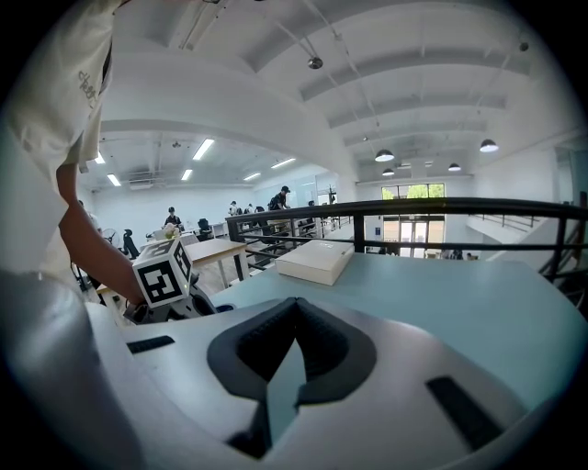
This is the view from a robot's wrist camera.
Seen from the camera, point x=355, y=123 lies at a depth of 11.5 feet.
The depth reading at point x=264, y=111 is 6.1 feet.
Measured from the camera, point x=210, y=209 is 18.8 feet away.
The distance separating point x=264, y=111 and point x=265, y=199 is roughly 14.1 feet.
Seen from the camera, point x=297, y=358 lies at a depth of 0.7 feet.
